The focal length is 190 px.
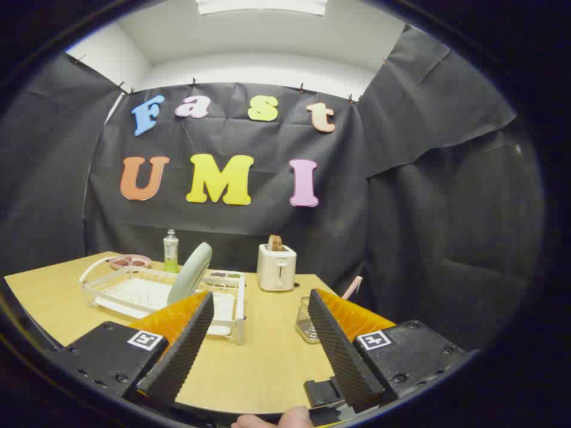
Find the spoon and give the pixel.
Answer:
(352, 287)

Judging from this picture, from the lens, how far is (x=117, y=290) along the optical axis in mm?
341

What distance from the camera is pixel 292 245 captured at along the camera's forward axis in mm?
1022

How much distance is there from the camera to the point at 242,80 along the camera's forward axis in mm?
1058

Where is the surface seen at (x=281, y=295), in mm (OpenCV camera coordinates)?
(-9, 316, 599)

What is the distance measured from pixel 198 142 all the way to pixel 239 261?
2.578 feet

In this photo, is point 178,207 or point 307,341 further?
point 178,207

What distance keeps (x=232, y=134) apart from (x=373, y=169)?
0.85 m

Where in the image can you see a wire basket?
[305,321]

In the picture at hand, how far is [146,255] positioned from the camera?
2.654ft

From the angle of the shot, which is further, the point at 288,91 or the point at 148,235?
the point at 288,91

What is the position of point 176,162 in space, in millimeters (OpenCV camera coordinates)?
(-585, -330, 888)

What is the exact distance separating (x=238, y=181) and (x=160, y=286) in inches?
27.69

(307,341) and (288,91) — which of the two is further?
(288,91)

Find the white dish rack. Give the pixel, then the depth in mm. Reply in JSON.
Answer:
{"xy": [115, 291], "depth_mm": 332}

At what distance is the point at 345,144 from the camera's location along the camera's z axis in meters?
1.15

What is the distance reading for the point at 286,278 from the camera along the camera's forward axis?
65.6 cm

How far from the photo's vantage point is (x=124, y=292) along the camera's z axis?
353mm

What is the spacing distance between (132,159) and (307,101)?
1.24m

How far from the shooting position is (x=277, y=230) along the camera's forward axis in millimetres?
1006

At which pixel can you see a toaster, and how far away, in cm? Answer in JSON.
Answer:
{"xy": [276, 267], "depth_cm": 64.9}

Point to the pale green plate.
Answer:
(191, 273)
